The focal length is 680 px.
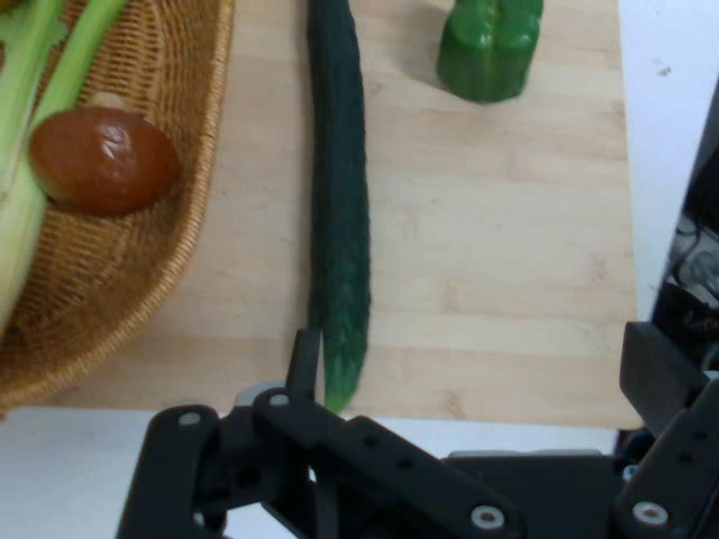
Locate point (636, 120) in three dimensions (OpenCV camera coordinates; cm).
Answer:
(21.3, -11.4, 52.8)

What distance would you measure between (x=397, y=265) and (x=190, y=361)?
5.81 inches

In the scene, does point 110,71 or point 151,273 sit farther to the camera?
point 110,71

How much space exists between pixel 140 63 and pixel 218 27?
8.6 centimetres

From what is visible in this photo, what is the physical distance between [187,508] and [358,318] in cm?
30.9

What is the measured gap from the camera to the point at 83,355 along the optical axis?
1.145 ft

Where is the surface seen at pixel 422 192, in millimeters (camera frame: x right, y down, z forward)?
(44, -53, 474)

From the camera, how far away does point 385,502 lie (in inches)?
4.11

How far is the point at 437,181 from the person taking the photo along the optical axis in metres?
0.477

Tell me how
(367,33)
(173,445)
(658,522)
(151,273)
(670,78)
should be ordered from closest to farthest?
(658,522), (173,445), (151,273), (367,33), (670,78)

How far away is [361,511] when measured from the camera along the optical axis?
0.113 meters

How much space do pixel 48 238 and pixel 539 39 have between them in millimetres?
374

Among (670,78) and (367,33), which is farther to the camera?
(670,78)

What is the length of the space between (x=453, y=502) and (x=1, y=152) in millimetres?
363

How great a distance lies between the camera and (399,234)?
0.464 meters

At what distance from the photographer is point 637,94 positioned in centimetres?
53.3

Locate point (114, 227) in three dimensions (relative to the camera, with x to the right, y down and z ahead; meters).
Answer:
(-0.152, -0.026, 0.421)

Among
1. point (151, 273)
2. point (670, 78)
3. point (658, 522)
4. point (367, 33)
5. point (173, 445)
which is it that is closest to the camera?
point (658, 522)

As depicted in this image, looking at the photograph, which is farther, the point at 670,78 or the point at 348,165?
the point at 670,78

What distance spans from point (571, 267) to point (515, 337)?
2.66 inches

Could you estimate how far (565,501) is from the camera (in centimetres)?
10.6

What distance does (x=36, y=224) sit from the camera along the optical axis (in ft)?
1.265

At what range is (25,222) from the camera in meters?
0.379
